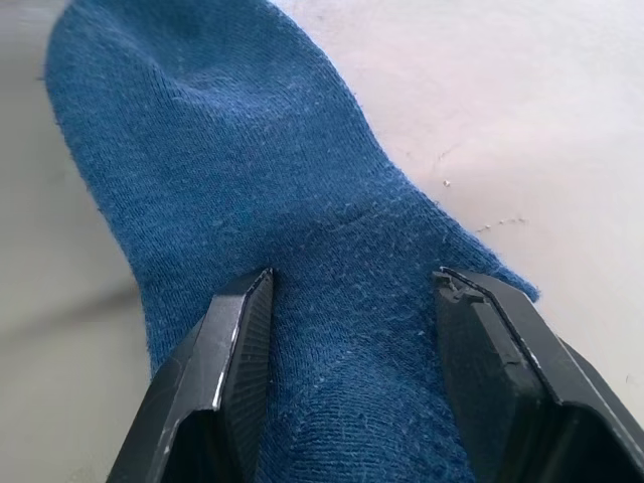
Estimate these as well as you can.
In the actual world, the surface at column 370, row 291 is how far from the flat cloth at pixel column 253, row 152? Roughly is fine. Best guess: 49 millimeters.
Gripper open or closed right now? It's open, with the two fingers spread apart.
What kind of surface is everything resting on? It's a plain, pale, smooth surface with a few small specks on it.
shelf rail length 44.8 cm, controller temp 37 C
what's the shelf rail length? 44.8 cm
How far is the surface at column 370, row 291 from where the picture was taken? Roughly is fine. It's about 100 millimeters away.
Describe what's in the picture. A piece of blue knit fabric lies on a pale surface, with two dark gripper fingers reaching in from the bottom edge.
